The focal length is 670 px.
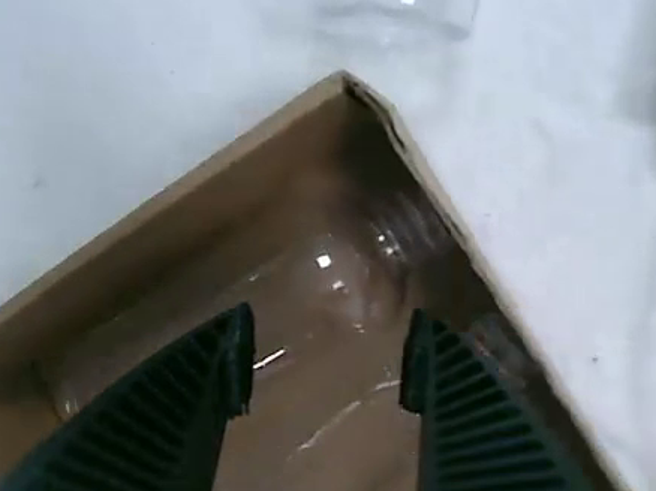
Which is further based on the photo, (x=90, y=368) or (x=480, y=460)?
(x=90, y=368)

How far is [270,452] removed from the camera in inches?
8.17

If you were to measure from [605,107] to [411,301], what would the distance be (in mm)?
73

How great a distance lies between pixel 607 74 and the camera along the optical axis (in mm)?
181

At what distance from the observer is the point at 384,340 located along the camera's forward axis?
0.198 meters

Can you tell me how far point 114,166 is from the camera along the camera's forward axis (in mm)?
225

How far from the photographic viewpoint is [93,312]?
0.674ft

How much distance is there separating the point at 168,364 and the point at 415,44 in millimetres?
123

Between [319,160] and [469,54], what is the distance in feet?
0.166

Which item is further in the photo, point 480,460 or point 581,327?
point 581,327

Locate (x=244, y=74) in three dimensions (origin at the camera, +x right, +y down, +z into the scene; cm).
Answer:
(-2.6, -5.4, 21.1)

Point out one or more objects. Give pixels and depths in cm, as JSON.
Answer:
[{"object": "bottle", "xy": [321, 292], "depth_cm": 20.3}]

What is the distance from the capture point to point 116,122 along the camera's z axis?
22.5 cm

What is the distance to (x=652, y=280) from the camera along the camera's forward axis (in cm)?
18.0

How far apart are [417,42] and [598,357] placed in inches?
3.94

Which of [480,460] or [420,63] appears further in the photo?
[420,63]

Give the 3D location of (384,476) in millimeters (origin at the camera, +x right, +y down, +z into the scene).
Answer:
(17, 68, 199)

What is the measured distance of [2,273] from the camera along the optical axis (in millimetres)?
239
